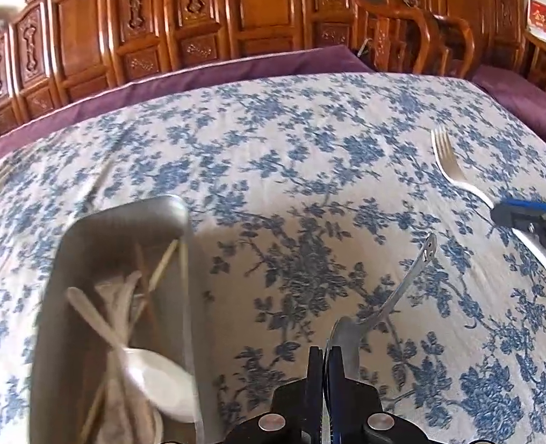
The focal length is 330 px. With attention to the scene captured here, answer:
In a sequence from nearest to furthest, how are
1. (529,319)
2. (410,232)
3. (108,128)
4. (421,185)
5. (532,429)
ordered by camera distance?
(532,429) < (529,319) < (410,232) < (421,185) < (108,128)

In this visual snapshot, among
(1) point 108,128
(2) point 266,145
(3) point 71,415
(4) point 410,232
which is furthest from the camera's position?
(1) point 108,128

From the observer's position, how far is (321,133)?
418mm

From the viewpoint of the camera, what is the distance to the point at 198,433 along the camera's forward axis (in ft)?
0.432

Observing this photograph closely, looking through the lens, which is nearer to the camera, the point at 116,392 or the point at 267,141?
the point at 116,392

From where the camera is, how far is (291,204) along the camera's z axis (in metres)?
0.321

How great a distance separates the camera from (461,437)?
151 mm

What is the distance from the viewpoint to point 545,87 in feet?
3.155

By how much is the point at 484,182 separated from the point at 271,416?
374 millimetres

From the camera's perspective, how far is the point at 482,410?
0.161m

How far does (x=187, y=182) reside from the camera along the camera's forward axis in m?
0.364

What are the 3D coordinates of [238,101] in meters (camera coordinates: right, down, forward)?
(-0.060, -0.197, 0.516)

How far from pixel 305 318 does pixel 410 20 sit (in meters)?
0.803

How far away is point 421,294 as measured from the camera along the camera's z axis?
0.770 feet

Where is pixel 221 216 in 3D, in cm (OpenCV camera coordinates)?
(-5.0, -0.6, 31.7)

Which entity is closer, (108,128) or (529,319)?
(529,319)

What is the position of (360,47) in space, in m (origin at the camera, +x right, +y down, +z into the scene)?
(0.286, -0.641, 1.050)

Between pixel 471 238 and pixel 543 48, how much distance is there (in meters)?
1.376

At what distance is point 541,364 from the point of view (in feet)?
0.568

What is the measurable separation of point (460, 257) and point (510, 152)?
0.261 m

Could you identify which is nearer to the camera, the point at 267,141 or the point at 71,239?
the point at 71,239

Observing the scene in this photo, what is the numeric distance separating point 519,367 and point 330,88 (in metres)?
0.501

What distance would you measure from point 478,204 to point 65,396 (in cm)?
41.8
